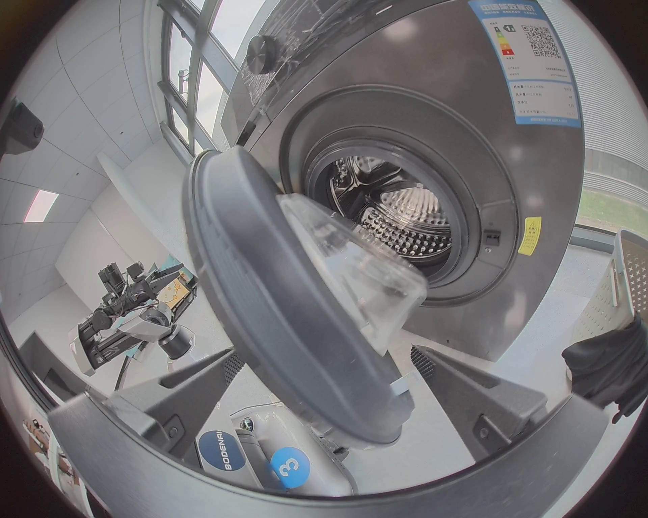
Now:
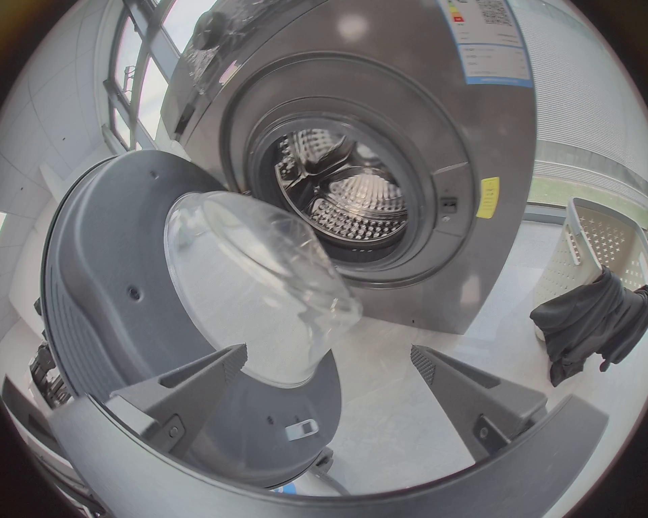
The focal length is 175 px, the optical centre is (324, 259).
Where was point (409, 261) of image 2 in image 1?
[450, 283]
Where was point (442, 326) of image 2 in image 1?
[476, 350]
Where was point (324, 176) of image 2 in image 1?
[375, 186]
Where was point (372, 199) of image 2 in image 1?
[422, 211]
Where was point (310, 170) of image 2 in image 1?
[362, 179]
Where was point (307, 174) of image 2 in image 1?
[359, 183]
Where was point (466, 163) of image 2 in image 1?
[511, 200]
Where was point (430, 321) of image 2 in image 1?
[465, 344]
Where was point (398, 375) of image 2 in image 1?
[424, 391]
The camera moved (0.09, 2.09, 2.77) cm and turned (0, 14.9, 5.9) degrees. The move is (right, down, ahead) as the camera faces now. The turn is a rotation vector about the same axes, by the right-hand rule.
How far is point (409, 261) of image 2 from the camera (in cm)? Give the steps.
Match in image 1: (450, 283)
Lens distortion: too large to triangulate
Depth by eye ≈ 29.3 cm
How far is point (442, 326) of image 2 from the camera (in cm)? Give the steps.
Match in image 1: (476, 350)
Lens distortion: too large to triangulate
Depth by eye ≈ 41.7 cm
